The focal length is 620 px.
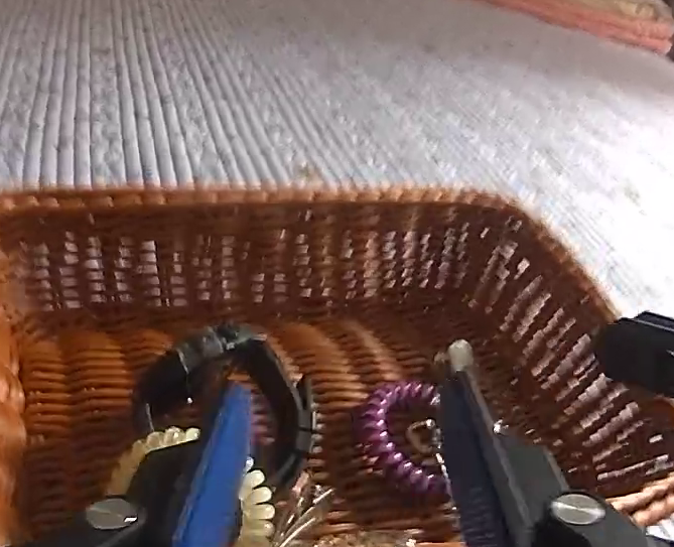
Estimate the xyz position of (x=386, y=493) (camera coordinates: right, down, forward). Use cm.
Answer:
(1.9, 8.5, 22.8)

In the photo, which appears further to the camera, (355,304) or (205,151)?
(205,151)

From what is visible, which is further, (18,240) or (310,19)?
(310,19)

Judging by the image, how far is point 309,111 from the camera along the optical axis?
50.3 cm

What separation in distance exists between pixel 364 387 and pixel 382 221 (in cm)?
8.1

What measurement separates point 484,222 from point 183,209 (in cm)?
15.7

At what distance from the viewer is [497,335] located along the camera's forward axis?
1.046ft

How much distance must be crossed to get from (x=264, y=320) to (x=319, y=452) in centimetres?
7.5

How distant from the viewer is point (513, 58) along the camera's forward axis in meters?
0.85

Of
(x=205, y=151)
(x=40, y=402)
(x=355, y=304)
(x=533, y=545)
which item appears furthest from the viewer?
(x=205, y=151)

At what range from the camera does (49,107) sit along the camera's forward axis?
1.309 feet

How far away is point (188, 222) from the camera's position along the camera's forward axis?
255mm

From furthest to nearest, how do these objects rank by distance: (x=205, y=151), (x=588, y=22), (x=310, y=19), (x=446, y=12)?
(x=588, y=22), (x=446, y=12), (x=310, y=19), (x=205, y=151)

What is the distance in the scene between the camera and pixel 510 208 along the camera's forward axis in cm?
31.9

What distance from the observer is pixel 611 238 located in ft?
1.58

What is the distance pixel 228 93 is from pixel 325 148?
0.10 meters

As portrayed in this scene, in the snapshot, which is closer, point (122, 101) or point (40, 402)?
point (40, 402)

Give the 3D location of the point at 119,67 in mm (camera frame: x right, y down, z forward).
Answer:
(-183, -170, 477)

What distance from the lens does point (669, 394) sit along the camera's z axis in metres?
0.15

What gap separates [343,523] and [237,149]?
282 millimetres

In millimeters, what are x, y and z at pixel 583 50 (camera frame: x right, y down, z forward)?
(477, -426, 1078)

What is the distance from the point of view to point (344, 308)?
0.999 ft

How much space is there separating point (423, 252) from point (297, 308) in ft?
0.23
